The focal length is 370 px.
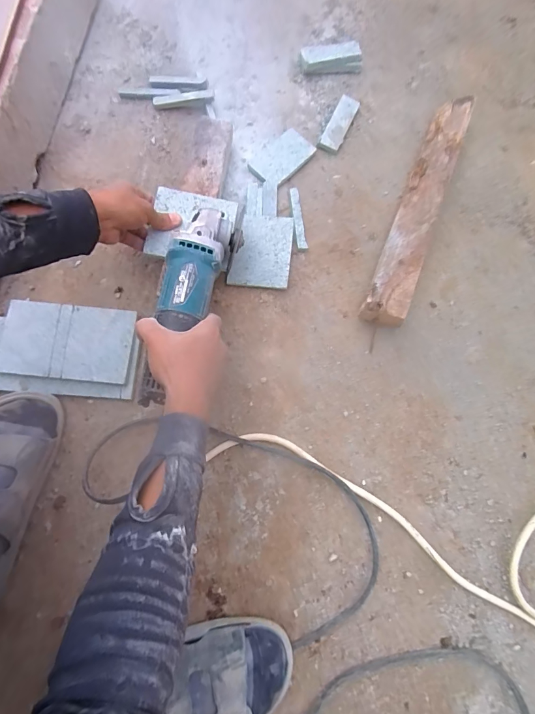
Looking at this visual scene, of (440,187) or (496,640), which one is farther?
(440,187)

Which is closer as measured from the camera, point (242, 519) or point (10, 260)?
point (10, 260)

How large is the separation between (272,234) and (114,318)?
24.9 cm

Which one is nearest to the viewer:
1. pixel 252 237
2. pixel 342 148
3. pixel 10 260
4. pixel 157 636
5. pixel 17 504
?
pixel 157 636

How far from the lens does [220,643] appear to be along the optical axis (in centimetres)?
39.9

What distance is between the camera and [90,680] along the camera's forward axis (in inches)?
8.79

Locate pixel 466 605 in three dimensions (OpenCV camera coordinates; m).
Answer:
(0.243, 0.303, 0.450)

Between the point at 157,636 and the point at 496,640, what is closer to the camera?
the point at 157,636

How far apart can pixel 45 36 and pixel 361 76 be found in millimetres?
494

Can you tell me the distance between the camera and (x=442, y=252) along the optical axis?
56.3cm

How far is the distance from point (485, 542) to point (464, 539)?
1.01 inches

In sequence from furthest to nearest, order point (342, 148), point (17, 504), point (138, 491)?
point (342, 148) → point (17, 504) → point (138, 491)

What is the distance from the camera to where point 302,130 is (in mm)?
608

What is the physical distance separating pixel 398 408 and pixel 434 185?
0.328 m

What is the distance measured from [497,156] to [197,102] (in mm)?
498

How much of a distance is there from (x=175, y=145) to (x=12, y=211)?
13.58 inches

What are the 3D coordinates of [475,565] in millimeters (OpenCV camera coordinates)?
(260, 260, 460)

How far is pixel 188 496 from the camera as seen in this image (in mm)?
300

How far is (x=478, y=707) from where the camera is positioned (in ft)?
1.398

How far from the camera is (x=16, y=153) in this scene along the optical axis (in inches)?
20.60

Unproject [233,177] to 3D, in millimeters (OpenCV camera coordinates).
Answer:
(-54, -282, 579)

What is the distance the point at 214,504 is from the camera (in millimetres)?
475

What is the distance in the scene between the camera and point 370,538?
453 mm
